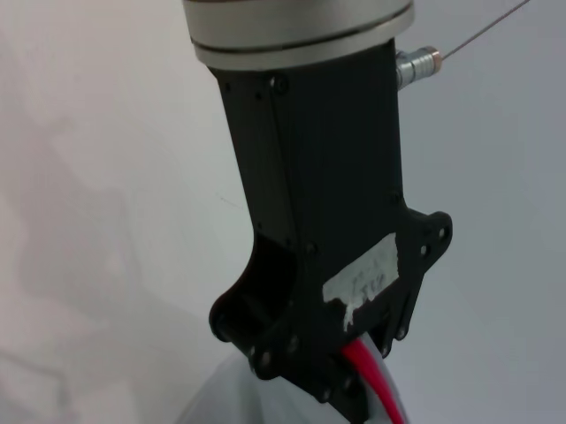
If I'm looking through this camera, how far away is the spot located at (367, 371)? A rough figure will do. approximately 0.19 m
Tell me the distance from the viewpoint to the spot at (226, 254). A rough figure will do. approximately 0.38 m
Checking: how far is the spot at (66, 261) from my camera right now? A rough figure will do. approximately 0.33 m
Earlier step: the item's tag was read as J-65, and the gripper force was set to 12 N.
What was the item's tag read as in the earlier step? The item's tag was read as J-65.
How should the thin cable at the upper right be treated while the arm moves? Keep it slack and free of snags
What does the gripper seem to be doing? Gripping a pale item with a red strip
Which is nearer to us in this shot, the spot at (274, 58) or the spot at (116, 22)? the spot at (274, 58)
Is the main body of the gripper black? Yes, the main body of the gripper is black.
